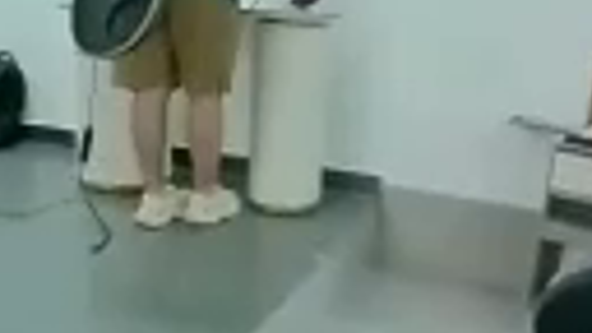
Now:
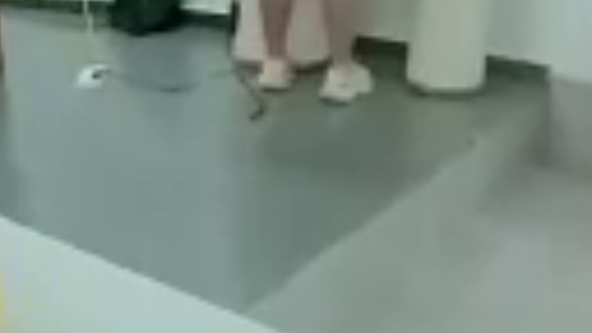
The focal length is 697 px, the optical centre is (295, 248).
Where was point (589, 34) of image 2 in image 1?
[416, 143]
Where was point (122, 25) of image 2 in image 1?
out of view
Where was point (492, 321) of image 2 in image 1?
out of view
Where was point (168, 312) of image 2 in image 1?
out of view
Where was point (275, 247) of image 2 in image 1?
out of view
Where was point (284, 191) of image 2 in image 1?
out of view
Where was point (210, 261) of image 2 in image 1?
out of view
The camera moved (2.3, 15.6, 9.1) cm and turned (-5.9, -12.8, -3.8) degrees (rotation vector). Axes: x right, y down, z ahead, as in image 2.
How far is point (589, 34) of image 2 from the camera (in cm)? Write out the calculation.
Match in image 1: (416, 143)
Lens distortion: too large to triangulate
Depth ~ 248.3 cm
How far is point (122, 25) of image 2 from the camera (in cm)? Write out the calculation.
Match in image 1: out of view, so can't triangulate
Depth ~ 337.8 cm
